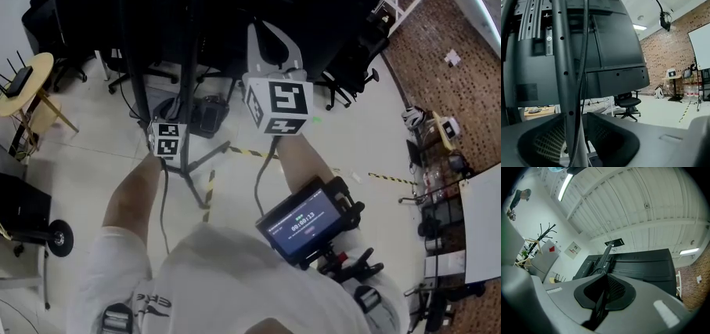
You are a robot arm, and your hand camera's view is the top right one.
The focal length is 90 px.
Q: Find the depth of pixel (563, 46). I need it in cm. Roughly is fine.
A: Depth: 16 cm.
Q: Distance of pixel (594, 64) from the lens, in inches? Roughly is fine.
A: 13 in, roughly.
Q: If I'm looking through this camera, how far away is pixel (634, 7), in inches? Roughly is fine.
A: Somewhere near 77 in.
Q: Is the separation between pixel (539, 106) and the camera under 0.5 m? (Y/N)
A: Y
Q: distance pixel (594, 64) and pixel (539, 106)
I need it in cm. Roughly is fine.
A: Around 25 cm, point to point.
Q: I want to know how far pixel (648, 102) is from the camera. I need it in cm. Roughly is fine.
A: About 315 cm.
